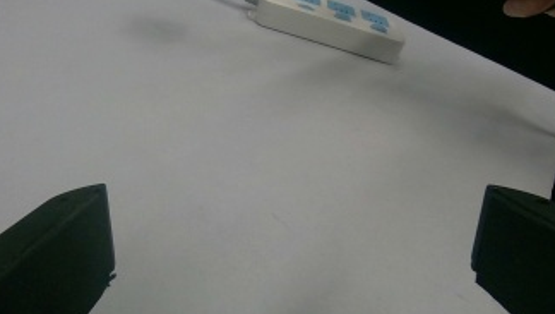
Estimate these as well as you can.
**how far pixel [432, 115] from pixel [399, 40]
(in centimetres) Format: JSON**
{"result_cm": 10}

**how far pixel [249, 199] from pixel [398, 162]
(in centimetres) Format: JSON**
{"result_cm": 13}

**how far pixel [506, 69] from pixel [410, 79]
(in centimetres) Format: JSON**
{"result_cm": 22}

